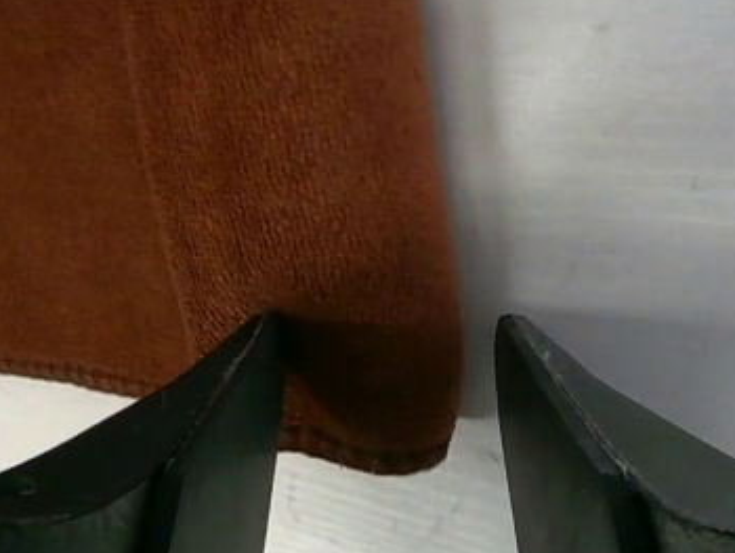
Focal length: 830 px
Say the depth of the point at (563,442).
a. 0.092 m
b. 0.047 m
a.
Depth reading at the point at (68,402)?
a. 0.224 m
b. 0.477 m
a.
Depth reading at the point at (30,139)?
a. 0.031 m
b. 0.103 m
c. 0.188 m
d. 0.056 m
c.
